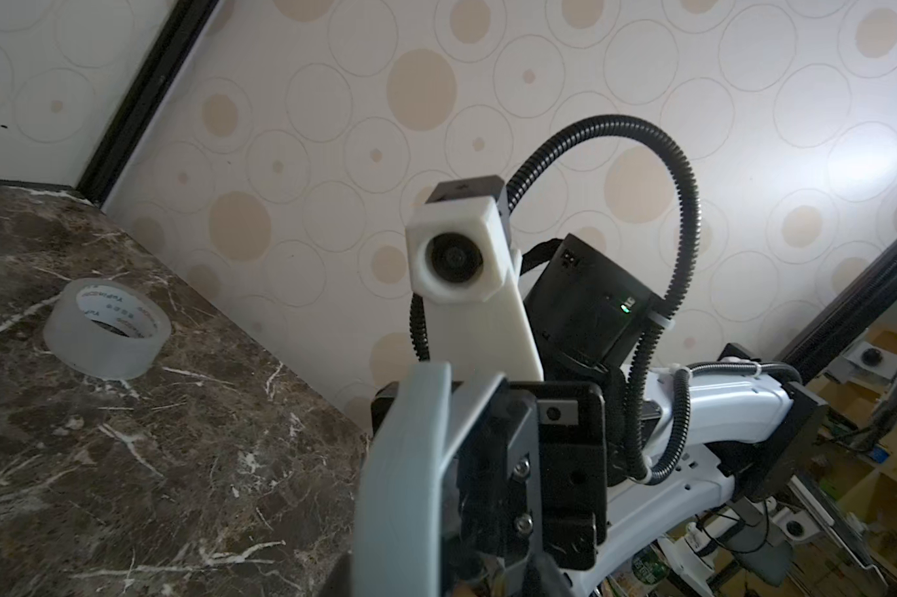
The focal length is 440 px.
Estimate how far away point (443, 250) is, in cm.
16.1
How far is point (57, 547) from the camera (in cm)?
30.2
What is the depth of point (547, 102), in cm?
64.9
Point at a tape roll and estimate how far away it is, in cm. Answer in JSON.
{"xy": [114, 353], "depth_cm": 42.4}
